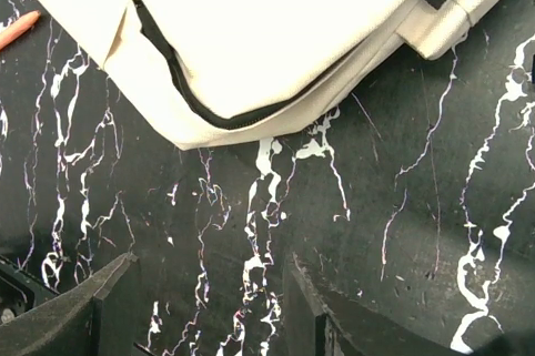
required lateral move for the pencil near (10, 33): left
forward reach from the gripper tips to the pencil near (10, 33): 32.2 cm
